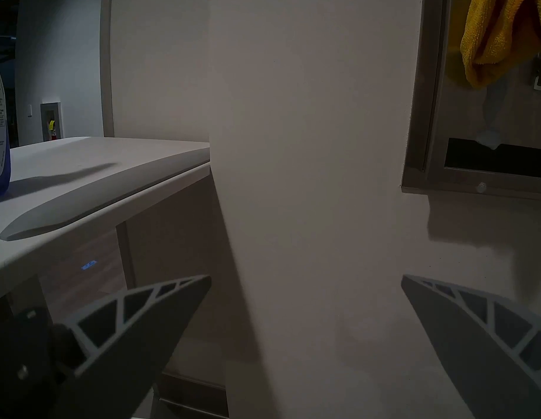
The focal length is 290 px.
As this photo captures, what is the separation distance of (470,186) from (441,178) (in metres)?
0.039

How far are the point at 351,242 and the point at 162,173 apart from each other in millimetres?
275

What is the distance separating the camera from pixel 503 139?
0.910 ft

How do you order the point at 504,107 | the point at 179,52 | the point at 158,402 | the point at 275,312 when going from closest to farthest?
the point at 504,107
the point at 275,312
the point at 179,52
the point at 158,402

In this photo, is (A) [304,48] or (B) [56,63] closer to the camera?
(A) [304,48]

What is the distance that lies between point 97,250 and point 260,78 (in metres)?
2.449

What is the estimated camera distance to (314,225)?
0.426 m

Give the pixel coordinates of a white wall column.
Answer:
(295,112)

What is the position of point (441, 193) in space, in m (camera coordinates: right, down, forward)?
(0.232, -0.022, 0.362)

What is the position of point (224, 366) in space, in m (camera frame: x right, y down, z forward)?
(-0.098, 0.320, 0.575)

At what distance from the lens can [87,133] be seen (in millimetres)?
2721

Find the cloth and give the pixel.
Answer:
(520,1)

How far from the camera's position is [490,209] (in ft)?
1.148

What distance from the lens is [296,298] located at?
0.475 meters

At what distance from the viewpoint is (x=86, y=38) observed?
2.409 meters

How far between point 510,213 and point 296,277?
33.2 cm

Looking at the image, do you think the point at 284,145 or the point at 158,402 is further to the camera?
the point at 158,402

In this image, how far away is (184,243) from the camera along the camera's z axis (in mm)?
832

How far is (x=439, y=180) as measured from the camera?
0.312 m
